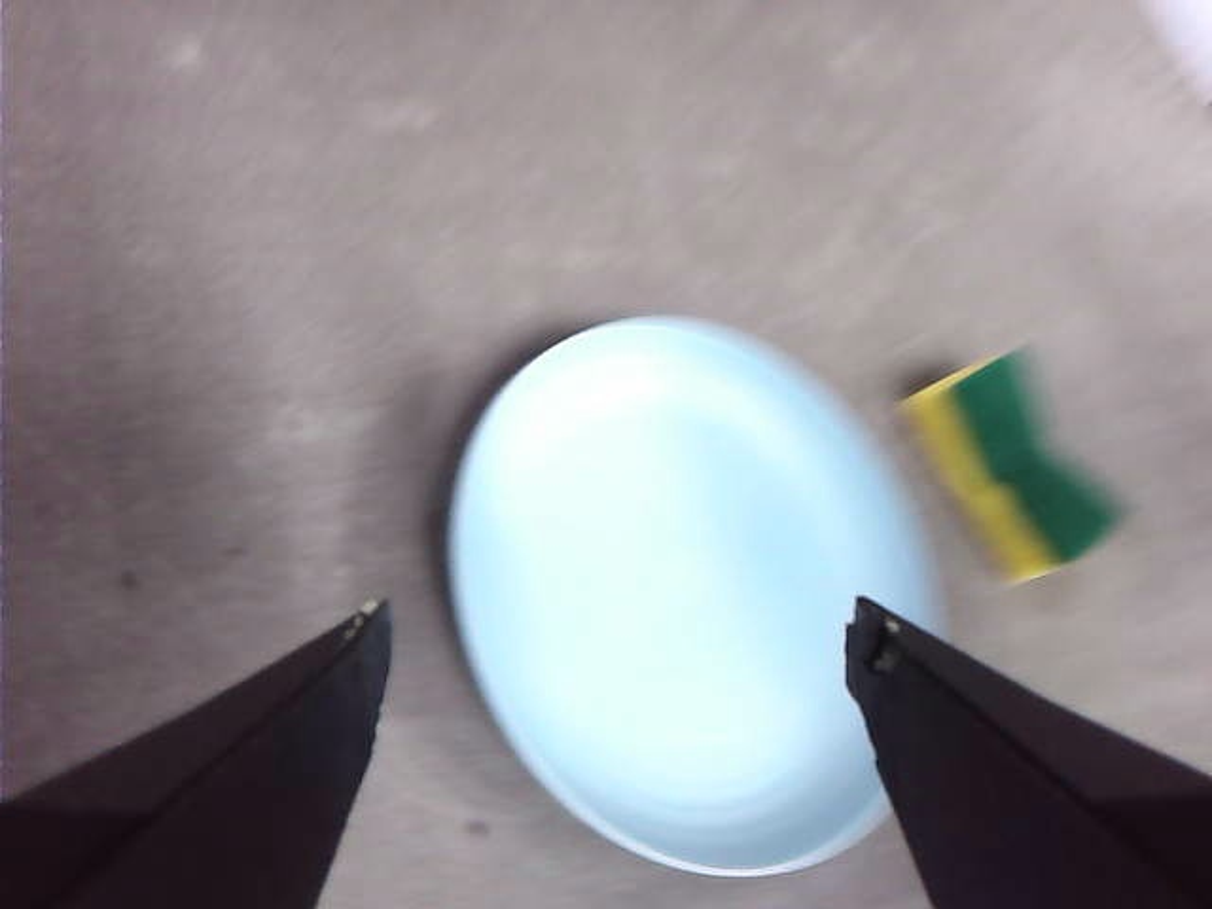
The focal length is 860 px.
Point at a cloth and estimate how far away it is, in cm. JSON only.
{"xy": [1014, 461], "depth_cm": 40.9}
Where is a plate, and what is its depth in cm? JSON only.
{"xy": [692, 589], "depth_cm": 33.0}
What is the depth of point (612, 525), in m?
0.324
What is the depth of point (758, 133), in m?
0.473
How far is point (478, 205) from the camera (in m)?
0.360
